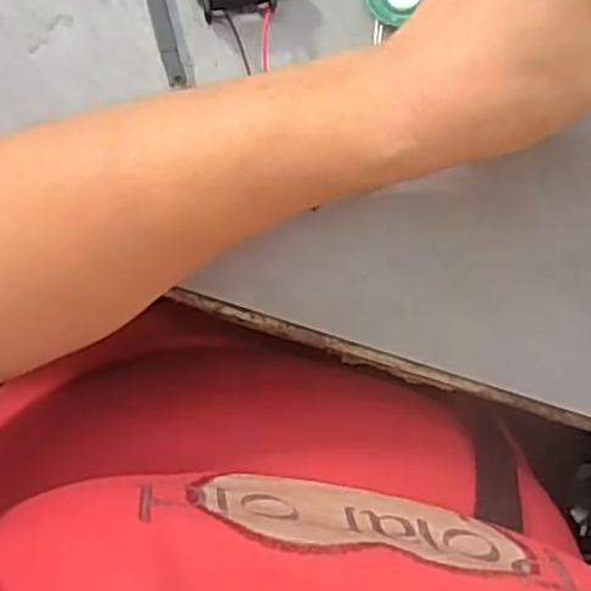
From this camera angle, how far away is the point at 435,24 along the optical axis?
0.216m

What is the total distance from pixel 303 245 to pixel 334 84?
0.283ft

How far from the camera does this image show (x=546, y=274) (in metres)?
0.310

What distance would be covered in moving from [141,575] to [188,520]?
2.6 cm

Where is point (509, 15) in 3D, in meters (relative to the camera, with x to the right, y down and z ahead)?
(0.058, -0.075, 0.202)

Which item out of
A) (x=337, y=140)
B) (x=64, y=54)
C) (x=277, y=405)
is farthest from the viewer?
(x=277, y=405)

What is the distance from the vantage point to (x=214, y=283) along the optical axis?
0.299 metres

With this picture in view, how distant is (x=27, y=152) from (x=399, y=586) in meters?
0.160

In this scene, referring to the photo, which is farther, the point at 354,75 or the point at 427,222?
the point at 427,222

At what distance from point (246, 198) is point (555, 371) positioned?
15.6 centimetres

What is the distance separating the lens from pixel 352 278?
303 millimetres

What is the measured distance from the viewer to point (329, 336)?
31.0 cm

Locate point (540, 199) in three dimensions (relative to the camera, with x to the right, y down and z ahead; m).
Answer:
(0.096, -0.037, 0.303)

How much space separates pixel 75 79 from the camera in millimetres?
283

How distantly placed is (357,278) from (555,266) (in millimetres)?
79

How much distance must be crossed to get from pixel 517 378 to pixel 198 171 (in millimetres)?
161

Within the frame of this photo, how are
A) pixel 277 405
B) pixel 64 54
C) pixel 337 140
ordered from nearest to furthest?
pixel 337 140, pixel 64 54, pixel 277 405

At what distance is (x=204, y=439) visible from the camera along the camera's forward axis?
1.028ft

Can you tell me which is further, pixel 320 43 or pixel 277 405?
pixel 277 405

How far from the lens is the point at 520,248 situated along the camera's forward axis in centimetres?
30.7

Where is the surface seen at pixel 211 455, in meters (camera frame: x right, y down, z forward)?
(-0.030, 0.057, 0.304)

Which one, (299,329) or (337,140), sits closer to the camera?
(337,140)

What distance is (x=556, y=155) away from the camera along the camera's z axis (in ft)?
0.979
